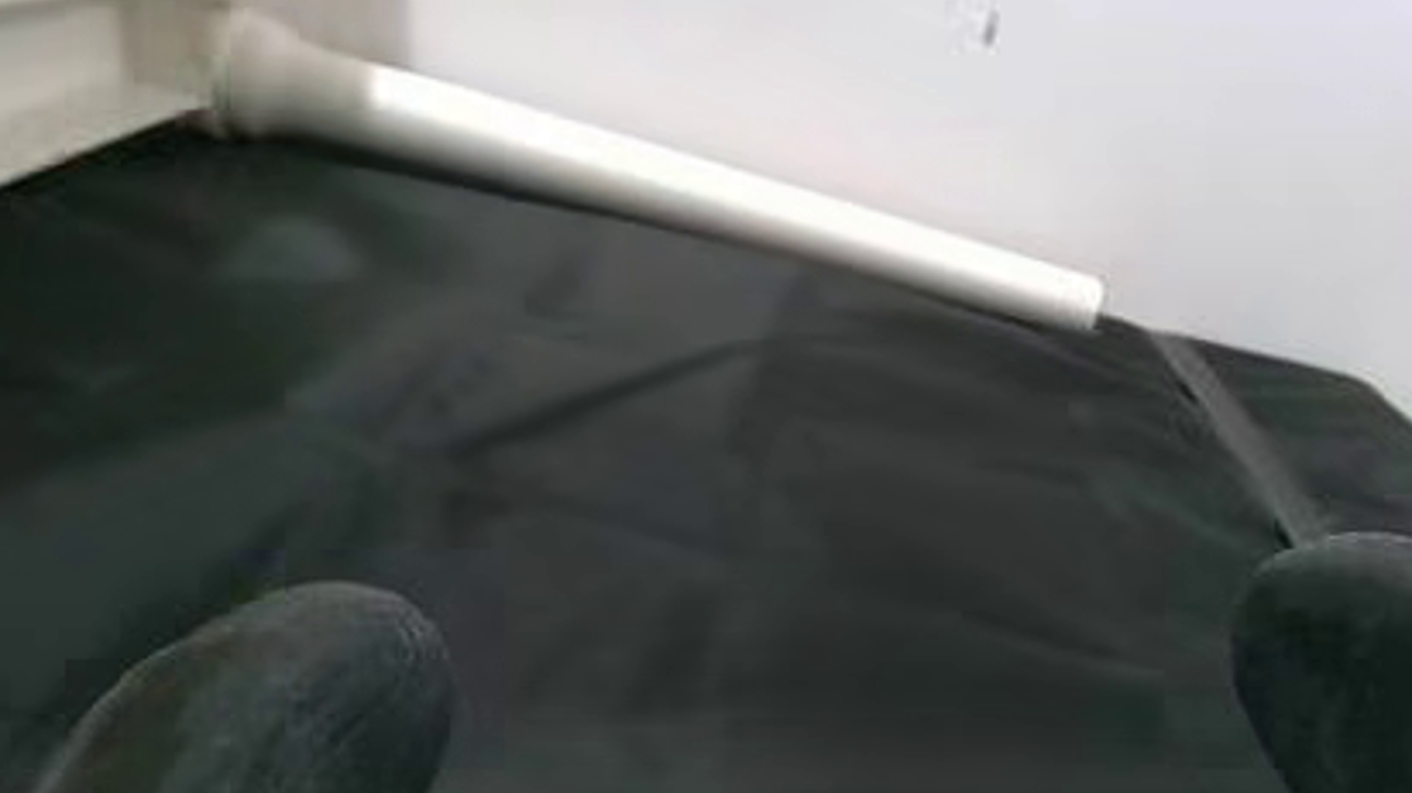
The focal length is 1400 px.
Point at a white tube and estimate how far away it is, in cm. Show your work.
Pixel: (279, 84)
Edge pixels: (219, 65), (1062, 329)
Size in pixels = √((1062 - 219)² + (329 - 65)²) = 883 px
Actual size ≈ 35.0 cm
Depth = focal length × actual size / size in pixels = 1400 × 35.0 / 883 = 55.5 cm
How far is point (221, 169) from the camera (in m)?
0.495
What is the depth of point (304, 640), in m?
0.083
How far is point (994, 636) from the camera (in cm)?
31.2
